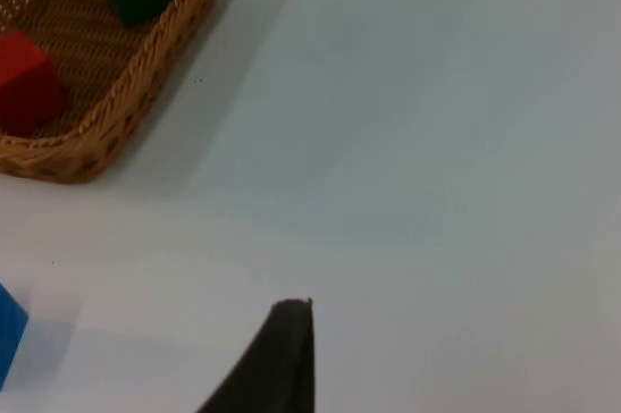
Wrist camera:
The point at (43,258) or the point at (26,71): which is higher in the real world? point at (26,71)
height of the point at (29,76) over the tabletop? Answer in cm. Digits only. 5.8
